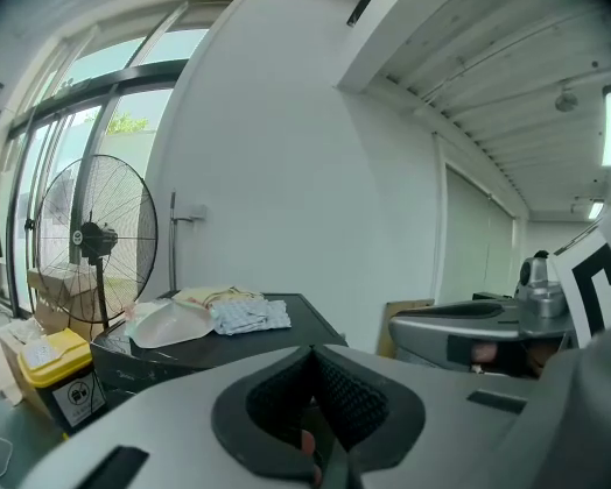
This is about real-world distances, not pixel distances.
The spot at (x=379, y=191) and the spot at (x=322, y=184): distance? -> roughly 46.2 cm
i need the depth for the spot at (x=427, y=330) -> roughly 8.9 cm
How far off is the spot at (x=420, y=298) from whoever took this picture? -> roughly 142.3 cm
The spot at (x=362, y=207) or the spot at (x=416, y=185), which one's closer? -> the spot at (x=362, y=207)
From this vantage point, how far off is the spot at (x=322, y=184)? -> roughly 110.4 cm
am i right that the spot at (x=379, y=191) is further from camera than the spot at (x=241, y=139)
True or false? -> true
How far from the spot at (x=427, y=330) is the spot at (x=362, y=207)? -> roughly 119.3 cm
Find the real distance, not the image one, between the spot at (x=420, y=298) and the spot at (x=241, y=139). -> roughly 189.2 cm
